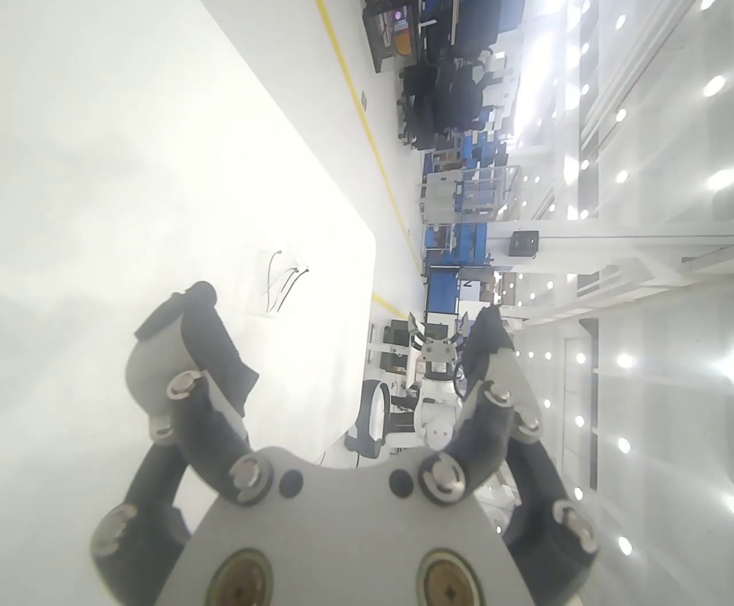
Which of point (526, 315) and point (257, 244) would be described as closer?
point (257, 244)

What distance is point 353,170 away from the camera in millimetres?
2291

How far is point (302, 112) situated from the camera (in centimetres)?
154.6

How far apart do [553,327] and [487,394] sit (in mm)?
7664

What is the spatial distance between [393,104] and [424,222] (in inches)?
113.24

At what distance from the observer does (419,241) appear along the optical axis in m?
5.55

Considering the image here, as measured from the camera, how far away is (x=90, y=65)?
0.18m

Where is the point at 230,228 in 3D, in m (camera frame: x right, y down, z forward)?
(-0.147, -0.087, 0.305)

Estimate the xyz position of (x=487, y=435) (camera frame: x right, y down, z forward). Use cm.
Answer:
(3.7, 3.7, 7.1)

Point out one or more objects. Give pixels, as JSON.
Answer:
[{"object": "zip ties", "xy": [283, 284]}]

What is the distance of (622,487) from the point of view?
3.94 m

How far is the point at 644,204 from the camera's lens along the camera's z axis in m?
3.88

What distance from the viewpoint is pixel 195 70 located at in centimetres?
25.7

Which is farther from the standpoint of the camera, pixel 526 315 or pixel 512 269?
pixel 526 315

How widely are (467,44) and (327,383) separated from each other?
13.661 ft

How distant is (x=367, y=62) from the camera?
2343 mm

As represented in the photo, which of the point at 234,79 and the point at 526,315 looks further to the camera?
the point at 526,315

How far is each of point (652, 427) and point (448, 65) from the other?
5.74 meters
